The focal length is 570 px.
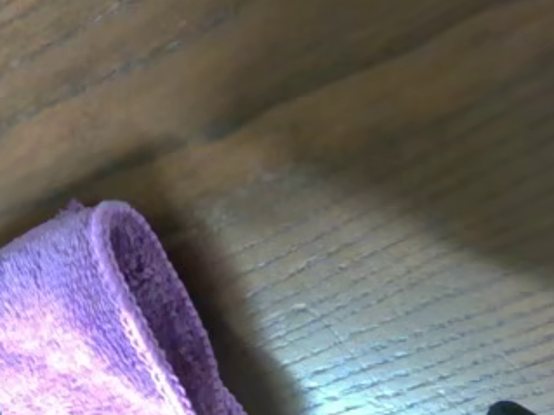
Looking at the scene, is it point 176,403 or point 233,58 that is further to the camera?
point 233,58

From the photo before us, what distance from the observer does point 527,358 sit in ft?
0.43

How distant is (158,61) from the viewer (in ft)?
0.49

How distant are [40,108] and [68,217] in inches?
1.71

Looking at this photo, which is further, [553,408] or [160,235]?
[160,235]

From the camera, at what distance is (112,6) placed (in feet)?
0.49

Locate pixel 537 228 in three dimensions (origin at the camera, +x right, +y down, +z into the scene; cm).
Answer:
(5.8, 0.5, 13.0)

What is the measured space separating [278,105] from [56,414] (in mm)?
96

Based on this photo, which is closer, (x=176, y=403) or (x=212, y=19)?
(x=176, y=403)

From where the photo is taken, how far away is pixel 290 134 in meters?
0.14

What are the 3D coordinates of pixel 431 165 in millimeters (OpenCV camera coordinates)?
(36, -10, 135)

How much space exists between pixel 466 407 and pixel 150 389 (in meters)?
0.08

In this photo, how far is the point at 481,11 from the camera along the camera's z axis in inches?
5.14

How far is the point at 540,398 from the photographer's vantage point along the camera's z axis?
132 mm

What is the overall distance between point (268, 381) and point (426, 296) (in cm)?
4.7

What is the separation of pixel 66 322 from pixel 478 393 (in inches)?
3.90

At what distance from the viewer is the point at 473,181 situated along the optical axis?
133 millimetres

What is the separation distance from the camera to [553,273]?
13.0 cm

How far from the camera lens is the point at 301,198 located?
14.3 cm

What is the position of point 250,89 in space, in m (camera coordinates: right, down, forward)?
(-0.007, -0.030, 0.144)

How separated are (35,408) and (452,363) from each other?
0.345 ft
